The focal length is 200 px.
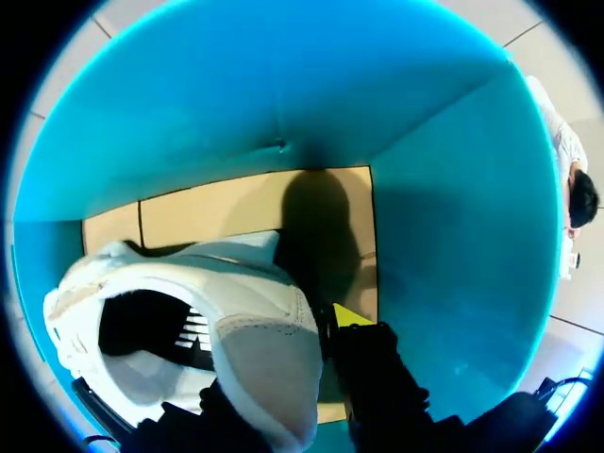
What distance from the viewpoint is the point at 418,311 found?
0.098m

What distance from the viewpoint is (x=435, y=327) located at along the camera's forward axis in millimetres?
81

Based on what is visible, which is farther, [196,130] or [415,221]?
[415,221]

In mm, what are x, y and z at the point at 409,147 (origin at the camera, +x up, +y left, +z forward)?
(44, -49, 89)

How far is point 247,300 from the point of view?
6.7 cm

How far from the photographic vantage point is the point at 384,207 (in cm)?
13.4

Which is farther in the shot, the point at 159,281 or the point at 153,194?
the point at 153,194

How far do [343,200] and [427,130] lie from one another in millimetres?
87

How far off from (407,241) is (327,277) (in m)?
0.070

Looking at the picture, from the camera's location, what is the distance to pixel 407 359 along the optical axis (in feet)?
0.353

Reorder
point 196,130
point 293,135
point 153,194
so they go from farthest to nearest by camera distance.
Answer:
point 153,194 → point 293,135 → point 196,130

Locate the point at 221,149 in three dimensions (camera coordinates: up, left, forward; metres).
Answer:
(0.041, 0.047, 0.085)

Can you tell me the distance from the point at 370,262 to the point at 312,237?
0.168ft

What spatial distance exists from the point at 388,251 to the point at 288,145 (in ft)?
0.318

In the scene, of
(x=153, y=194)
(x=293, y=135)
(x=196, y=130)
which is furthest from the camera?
(x=153, y=194)

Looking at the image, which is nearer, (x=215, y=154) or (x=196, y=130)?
(x=196, y=130)

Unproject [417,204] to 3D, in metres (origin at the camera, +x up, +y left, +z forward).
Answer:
(0.015, -0.053, 0.093)

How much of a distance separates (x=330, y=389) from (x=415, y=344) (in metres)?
0.118

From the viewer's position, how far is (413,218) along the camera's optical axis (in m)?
0.099

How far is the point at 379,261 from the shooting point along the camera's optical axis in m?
0.152

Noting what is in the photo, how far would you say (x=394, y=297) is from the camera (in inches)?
5.05

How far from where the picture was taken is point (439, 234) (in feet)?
0.257
